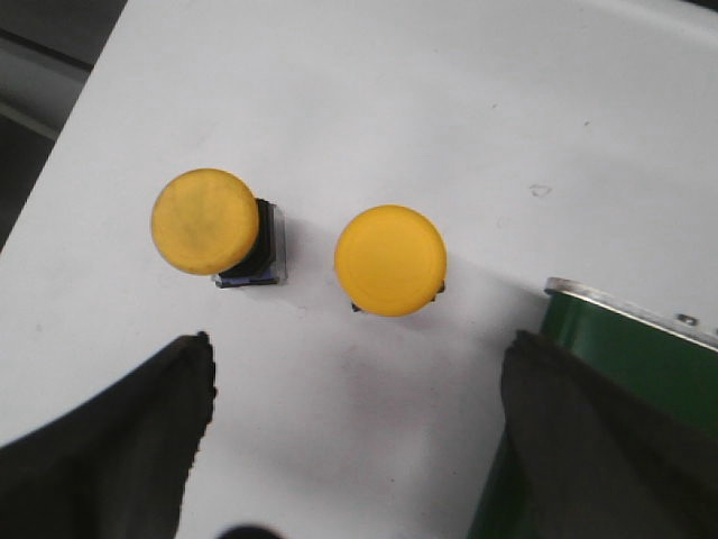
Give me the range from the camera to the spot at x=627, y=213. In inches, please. 10.2 inches
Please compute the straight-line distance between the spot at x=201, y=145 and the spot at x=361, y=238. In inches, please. 5.0 inches
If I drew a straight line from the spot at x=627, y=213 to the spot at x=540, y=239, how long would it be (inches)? 1.7 inches
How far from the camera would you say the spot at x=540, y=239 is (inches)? 10.2 inches
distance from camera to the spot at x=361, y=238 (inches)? 7.4 inches
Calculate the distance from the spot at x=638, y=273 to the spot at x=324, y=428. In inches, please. 6.3 inches
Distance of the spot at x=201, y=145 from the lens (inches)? 10.8 inches
